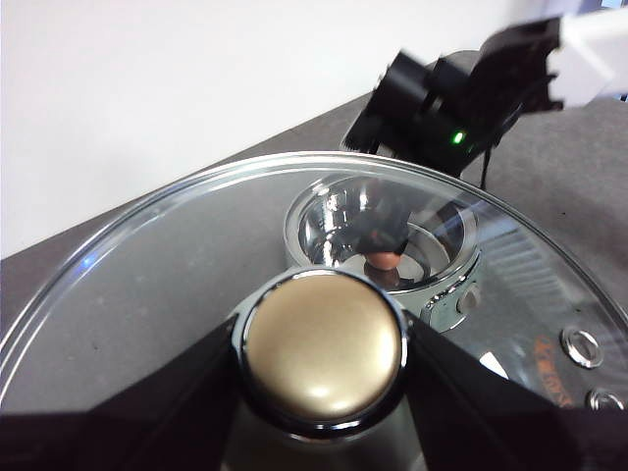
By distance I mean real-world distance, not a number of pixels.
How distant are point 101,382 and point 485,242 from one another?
170 mm

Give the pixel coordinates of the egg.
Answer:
(385,259)

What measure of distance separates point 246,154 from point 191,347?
84.5 centimetres

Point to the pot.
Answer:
[324,221]

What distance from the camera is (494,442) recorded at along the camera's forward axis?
7.3cm

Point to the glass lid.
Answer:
(178, 285)

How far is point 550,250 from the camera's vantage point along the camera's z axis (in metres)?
0.194

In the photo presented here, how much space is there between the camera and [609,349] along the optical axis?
16.9cm

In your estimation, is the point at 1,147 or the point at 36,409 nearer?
the point at 36,409

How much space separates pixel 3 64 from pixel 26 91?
46mm

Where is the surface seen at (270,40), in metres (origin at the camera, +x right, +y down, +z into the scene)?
(-0.095, -0.364, 0.832)

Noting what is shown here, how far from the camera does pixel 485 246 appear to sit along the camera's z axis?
20.8 cm

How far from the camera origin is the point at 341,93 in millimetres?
1015

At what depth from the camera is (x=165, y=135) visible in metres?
0.810

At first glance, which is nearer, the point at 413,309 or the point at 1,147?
the point at 413,309

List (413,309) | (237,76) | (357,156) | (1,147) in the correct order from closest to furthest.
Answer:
1. (357,156)
2. (413,309)
3. (1,147)
4. (237,76)

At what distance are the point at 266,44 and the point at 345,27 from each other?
189mm

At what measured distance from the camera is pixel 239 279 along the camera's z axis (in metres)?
0.194

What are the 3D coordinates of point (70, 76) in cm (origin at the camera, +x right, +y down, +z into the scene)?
(-37.2, -23.7, 66.3)

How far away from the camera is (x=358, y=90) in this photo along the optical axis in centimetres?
103.8
